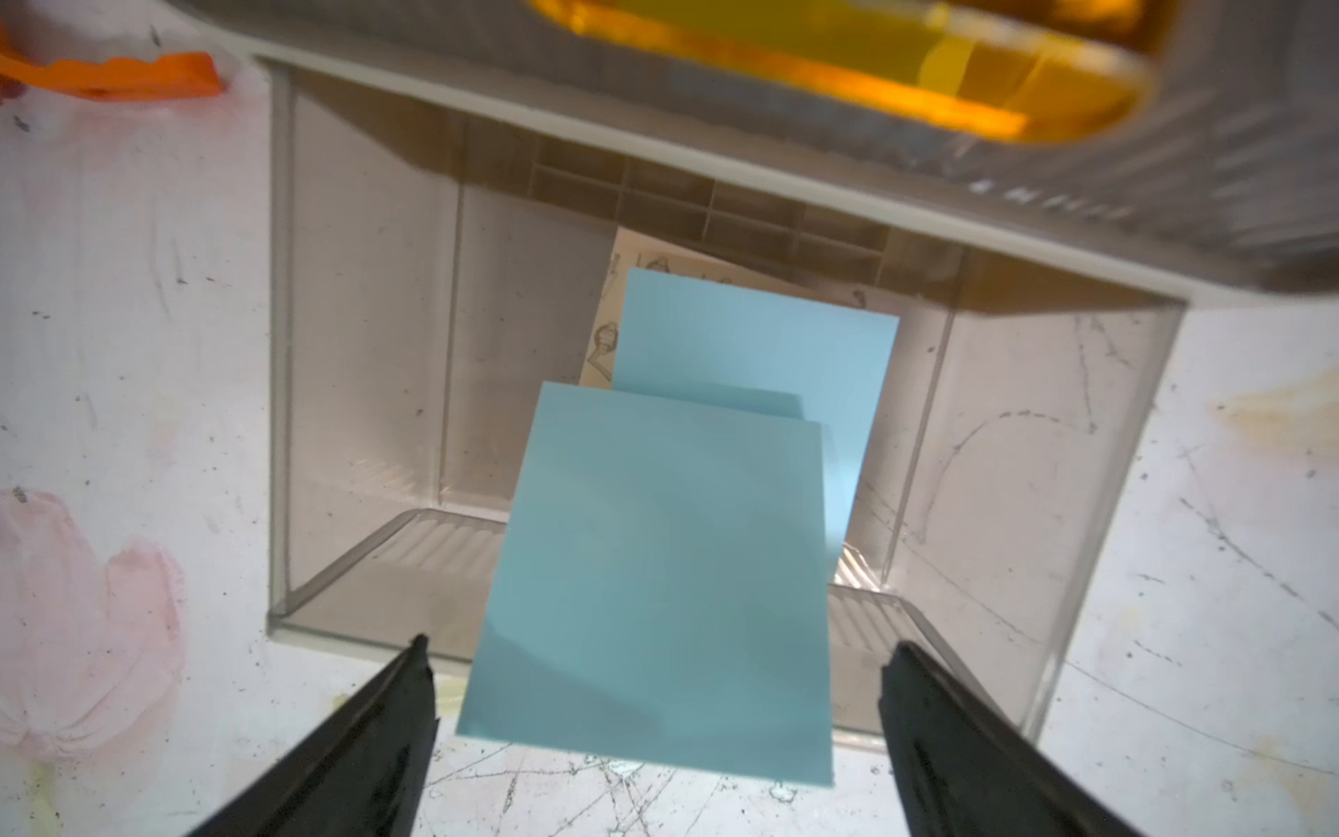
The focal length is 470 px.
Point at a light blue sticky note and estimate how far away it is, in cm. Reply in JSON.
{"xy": [653, 652], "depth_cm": 10.2}
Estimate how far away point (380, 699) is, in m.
0.080
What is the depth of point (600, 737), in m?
0.094
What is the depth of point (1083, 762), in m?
0.188
